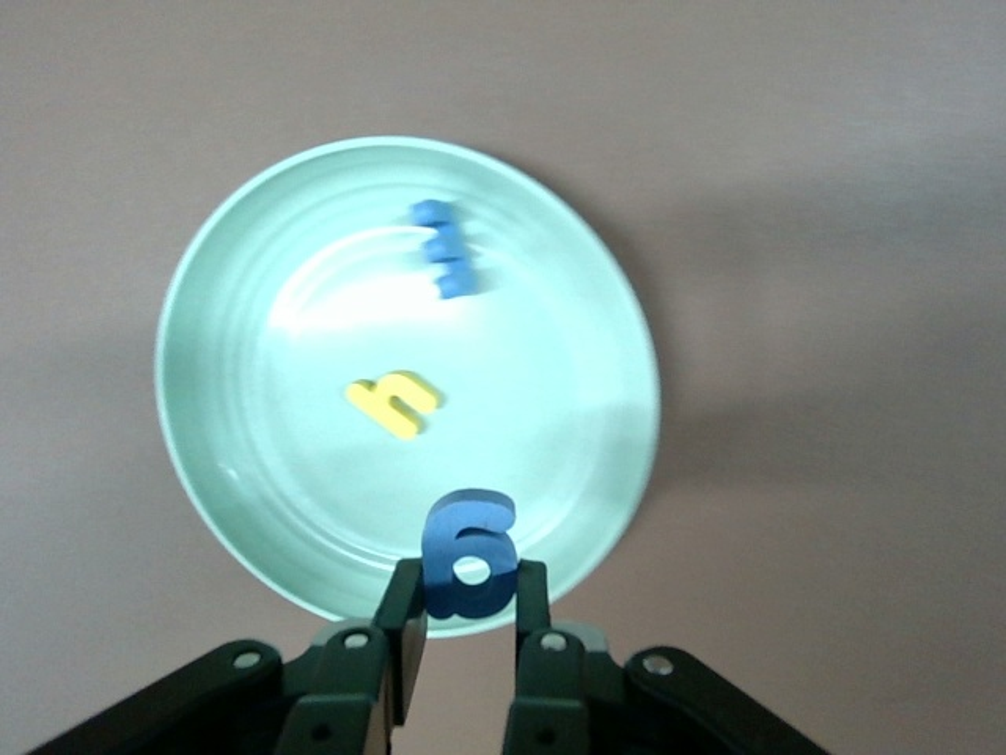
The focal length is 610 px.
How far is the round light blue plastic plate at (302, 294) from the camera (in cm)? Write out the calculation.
Physical size ~ 19.7 cm
Edges: (157, 396), (651, 350)
Size in the image = sqrt((651 - 157)**2 + (396 - 350)**2) = 496 px
Depth = focal length * physical size / size in the image = 610 * 19.7 / 496 = 24.2 cm
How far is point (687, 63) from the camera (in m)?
0.22
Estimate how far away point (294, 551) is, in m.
0.27
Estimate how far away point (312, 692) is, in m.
0.10
